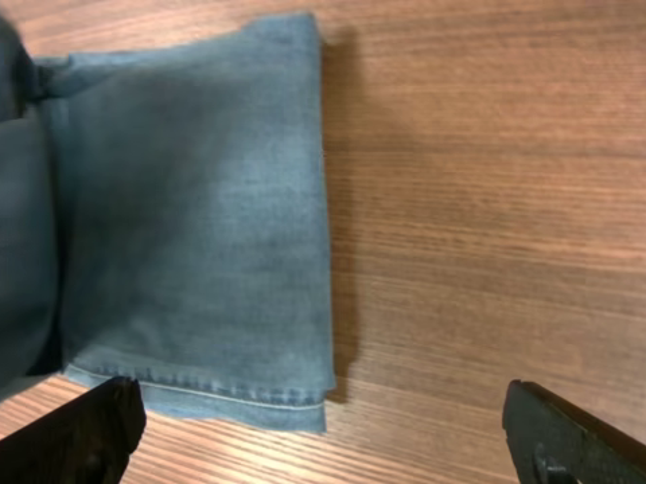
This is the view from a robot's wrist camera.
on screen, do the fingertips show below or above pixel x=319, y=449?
Above.
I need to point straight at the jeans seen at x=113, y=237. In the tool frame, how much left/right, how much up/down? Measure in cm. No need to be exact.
13 centimetres to the left, 4 centimetres down.
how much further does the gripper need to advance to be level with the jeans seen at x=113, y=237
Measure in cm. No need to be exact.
Approximately 18 centimetres.
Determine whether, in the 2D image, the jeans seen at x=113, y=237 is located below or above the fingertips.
Above.
